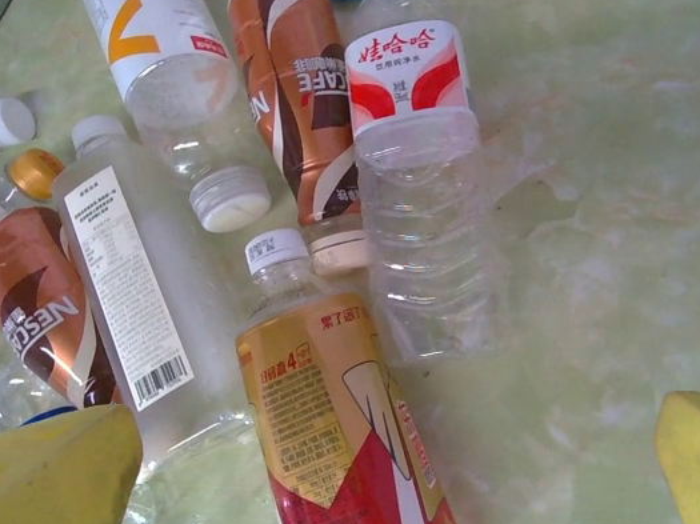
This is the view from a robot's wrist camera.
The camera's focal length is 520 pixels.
Which horizontal direction in the camera image points from the white-labelled bottle at 167,320 toward the brown Nescafe bottle at 280,12: right or left?
Right.
Compared with the left side of the image, does the right side show more or less of the white-labelled bottle at 167,320?
Less.
